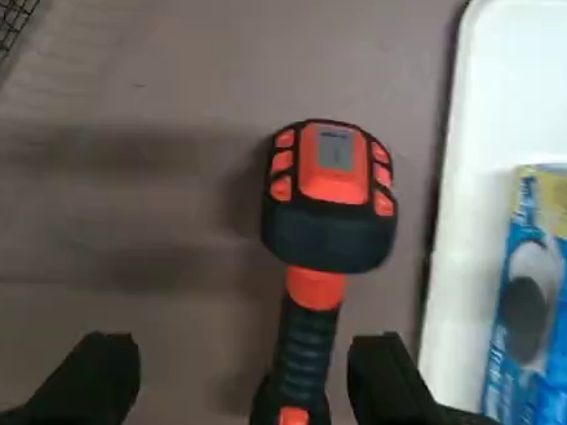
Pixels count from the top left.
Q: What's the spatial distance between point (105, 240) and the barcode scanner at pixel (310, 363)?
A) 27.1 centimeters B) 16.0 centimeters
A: B)
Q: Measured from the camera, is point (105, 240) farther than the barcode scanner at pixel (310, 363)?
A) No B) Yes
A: B)
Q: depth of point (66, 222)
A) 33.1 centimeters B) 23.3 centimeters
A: A)
